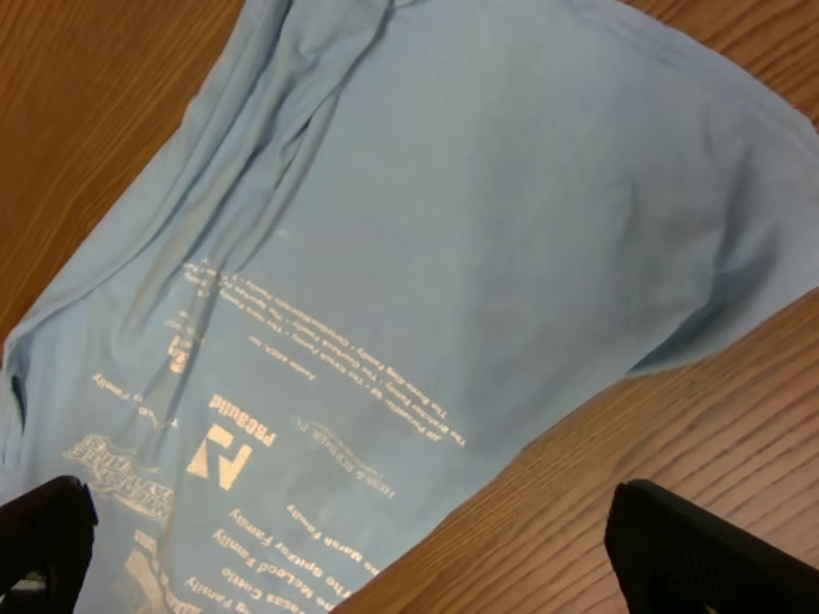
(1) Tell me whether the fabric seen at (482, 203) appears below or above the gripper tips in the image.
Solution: Above
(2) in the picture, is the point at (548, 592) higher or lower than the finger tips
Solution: Lower
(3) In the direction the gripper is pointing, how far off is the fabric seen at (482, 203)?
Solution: 0.254 metres
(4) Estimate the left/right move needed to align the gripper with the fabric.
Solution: Right 0.077 metres
